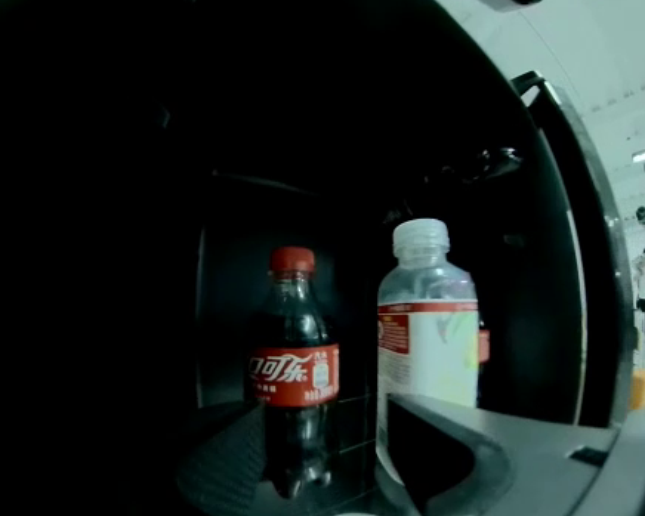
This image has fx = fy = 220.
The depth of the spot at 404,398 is 0.07 metres.
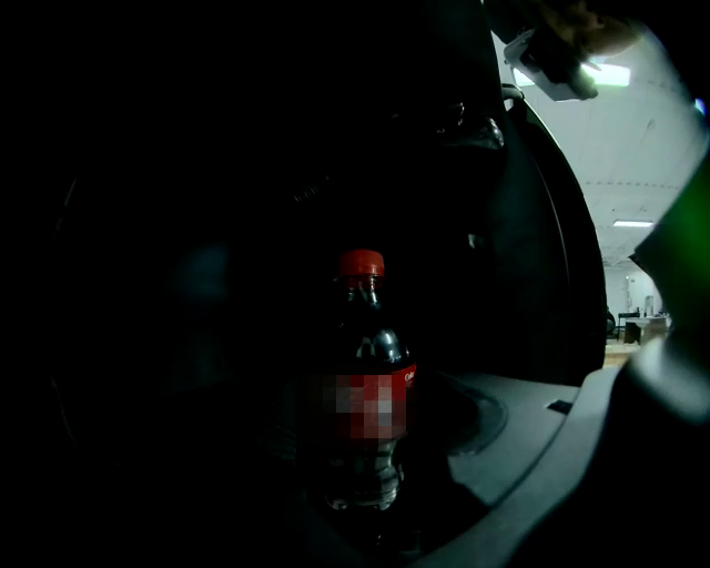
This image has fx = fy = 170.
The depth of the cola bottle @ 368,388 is 0.07 metres.
